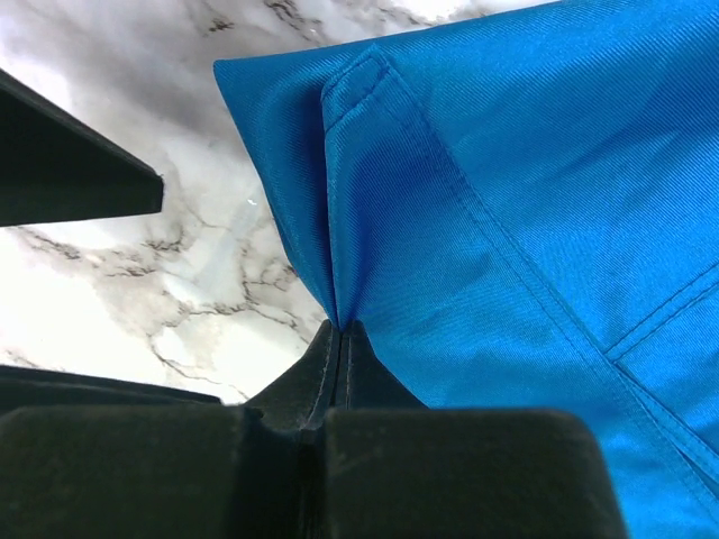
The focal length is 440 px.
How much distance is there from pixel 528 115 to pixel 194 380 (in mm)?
177

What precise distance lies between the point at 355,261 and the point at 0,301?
7.39 inches

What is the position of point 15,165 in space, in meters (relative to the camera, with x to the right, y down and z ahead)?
(-0.081, -0.025, 0.102)

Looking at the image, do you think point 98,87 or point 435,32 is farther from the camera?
point 98,87

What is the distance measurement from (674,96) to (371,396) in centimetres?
11.2

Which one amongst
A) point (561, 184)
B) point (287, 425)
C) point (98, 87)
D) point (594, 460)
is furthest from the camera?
point (98, 87)

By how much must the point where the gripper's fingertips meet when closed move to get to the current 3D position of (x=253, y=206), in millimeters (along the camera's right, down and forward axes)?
(-34, -43, 11)

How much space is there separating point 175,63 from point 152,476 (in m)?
0.148

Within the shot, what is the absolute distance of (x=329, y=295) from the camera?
135mm

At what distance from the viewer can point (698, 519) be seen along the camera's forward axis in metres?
0.170

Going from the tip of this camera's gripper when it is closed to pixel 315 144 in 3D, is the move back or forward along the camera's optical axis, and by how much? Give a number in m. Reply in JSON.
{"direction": "back", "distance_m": 0.031}

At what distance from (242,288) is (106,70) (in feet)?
0.294

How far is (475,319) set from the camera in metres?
0.152

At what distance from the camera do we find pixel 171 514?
0.096 feet

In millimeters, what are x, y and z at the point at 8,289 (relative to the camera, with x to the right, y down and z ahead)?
(-167, 8, 205)

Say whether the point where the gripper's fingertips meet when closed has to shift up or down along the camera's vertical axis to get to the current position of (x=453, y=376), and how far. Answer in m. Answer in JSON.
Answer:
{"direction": "down", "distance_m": 0.019}

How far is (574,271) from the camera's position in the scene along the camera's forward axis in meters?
0.143

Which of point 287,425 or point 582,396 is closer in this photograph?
point 287,425

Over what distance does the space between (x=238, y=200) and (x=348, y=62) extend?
0.230 feet

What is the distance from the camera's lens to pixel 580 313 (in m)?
0.149

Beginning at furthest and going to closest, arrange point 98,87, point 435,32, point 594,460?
1. point 98,87
2. point 435,32
3. point 594,460

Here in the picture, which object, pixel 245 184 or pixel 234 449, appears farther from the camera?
pixel 245 184

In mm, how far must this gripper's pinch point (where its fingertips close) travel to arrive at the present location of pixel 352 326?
14

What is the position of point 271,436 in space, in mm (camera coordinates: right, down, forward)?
(-9, 16, 41)

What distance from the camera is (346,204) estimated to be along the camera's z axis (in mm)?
127

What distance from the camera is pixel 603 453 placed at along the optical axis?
16.8 centimetres

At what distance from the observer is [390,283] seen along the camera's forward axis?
0.147 meters
